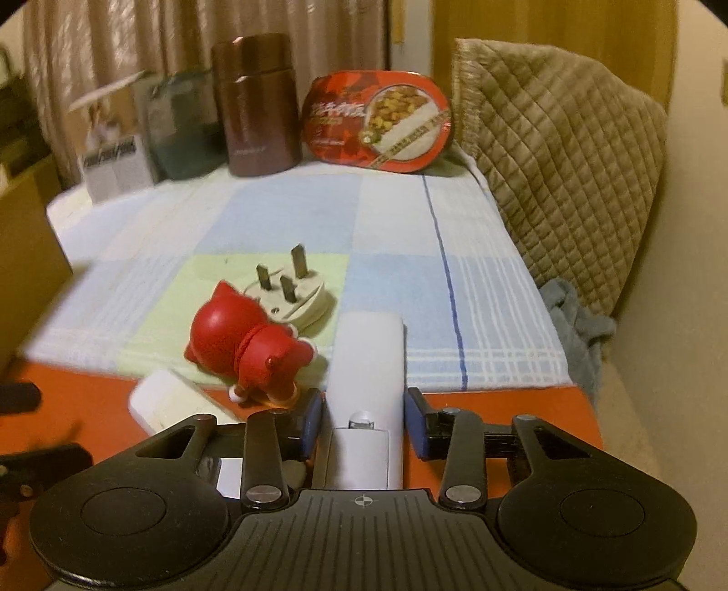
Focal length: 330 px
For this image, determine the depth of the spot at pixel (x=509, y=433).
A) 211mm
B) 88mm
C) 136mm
B)
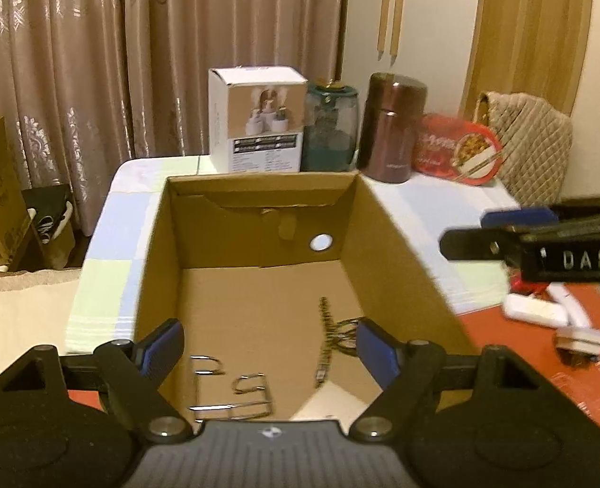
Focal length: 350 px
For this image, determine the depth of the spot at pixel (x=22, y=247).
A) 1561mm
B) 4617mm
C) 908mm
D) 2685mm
C)
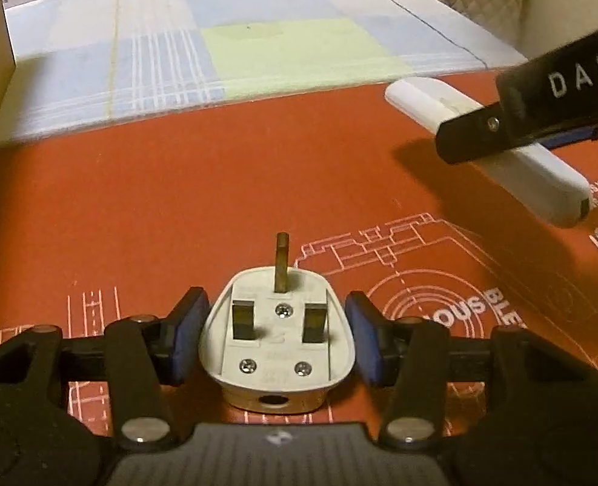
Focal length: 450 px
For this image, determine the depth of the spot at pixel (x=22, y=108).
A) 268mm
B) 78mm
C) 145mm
A)
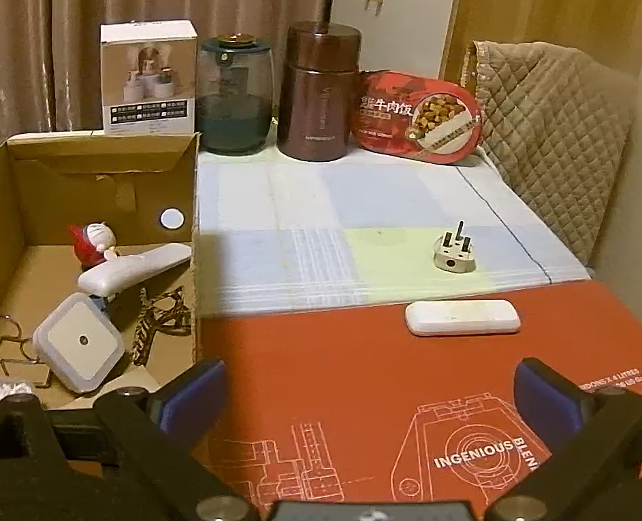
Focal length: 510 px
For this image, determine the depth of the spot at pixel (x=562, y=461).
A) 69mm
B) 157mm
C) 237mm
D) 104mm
A)
